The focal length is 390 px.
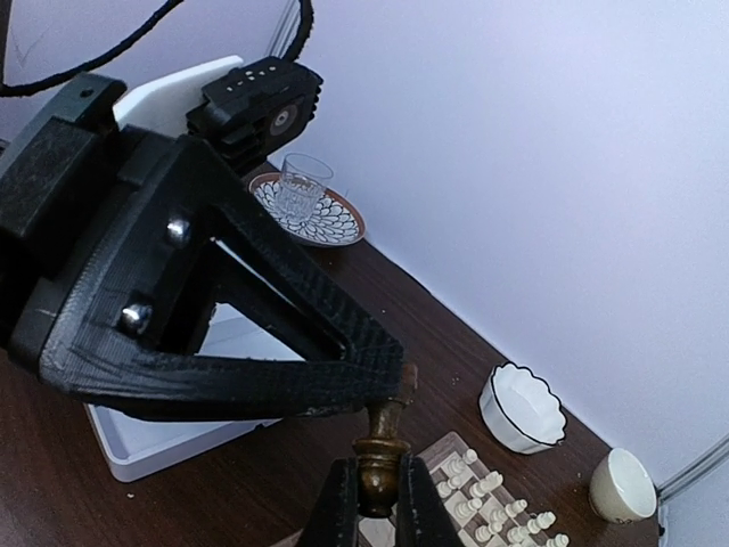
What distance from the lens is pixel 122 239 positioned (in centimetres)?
6.8

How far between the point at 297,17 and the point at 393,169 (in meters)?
0.404

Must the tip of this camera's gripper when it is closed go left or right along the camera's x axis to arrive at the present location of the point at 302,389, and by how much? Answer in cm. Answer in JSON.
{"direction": "left", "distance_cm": 1.7}

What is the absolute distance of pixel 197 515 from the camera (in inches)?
9.18

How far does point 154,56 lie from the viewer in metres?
0.535

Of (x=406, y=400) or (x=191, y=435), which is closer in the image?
(x=406, y=400)

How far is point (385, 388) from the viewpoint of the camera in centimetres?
9.4

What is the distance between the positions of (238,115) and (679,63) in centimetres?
64.0

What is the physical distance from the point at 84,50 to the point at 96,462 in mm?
580

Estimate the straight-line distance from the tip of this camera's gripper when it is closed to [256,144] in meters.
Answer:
0.122

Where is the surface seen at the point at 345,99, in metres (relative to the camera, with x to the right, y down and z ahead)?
(-0.047, -0.330, 0.699)

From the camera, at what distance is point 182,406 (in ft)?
0.236

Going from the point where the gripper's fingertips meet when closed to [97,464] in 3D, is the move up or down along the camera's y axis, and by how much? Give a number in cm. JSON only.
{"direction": "down", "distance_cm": 9.4}

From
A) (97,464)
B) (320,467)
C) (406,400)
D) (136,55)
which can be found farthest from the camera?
(136,55)

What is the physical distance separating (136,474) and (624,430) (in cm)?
73.0

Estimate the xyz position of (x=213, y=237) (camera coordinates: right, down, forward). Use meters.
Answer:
(-0.041, -0.009, 0.095)

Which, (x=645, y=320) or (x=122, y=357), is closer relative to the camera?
(x=122, y=357)

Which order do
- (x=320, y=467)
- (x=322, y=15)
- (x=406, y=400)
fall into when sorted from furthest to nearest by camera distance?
(x=322, y=15) → (x=320, y=467) → (x=406, y=400)

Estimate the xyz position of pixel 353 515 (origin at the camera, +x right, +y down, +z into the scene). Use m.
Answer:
(-0.003, 0.049, 0.067)

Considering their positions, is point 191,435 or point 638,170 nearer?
point 191,435

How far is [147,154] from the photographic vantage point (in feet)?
0.261

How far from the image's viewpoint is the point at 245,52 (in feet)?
2.284

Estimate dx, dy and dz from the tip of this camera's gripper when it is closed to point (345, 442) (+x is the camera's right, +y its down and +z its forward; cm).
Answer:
(-2.6, 11.5, 26.3)

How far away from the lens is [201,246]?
0.092 meters

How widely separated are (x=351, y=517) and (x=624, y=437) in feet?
2.384

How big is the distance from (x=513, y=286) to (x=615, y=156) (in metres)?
0.273

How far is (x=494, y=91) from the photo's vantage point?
0.562 m
